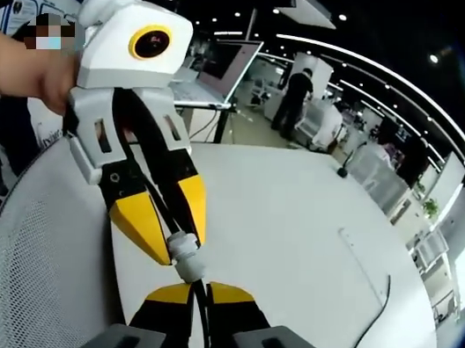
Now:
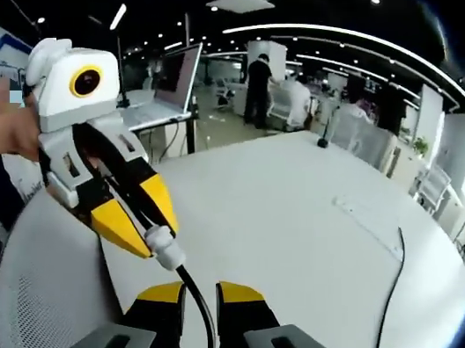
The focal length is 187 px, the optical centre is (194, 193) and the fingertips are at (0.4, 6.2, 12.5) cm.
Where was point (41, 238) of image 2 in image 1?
[50, 192]
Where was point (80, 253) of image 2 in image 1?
[86, 217]
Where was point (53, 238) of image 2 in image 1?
[62, 195]
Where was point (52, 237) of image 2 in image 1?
[61, 194]
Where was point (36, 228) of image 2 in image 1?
[46, 181]
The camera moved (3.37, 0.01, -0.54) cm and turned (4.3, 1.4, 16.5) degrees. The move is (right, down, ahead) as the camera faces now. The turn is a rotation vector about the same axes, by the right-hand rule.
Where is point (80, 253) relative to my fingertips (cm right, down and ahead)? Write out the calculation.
In image 1: (86, 217)
Lens distortion: too large to triangulate
Depth ~ 28.3 cm
Right of the camera ~ -20.7 cm
Down from the camera ~ 11.0 cm
Offset = (right, down, depth) - fingertips = (-20.7, 11.0, 28.3) - (0.4, 6.2, 12.5) = (-21.1, 4.8, 15.8) cm
Between the fingers? no
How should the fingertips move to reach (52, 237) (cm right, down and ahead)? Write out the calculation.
In image 1: (61, 194)
Lens distortion: too large to triangulate
Depth ~ 23.4 cm
Right of the camera ~ -23.1 cm
Down from the camera ~ 7.3 cm
Offset = (right, down, depth) - fingertips = (-23.1, 7.3, 23.4) - (0.4, 6.2, 12.5) = (-23.5, 1.1, 10.9) cm
Between the fingers? no
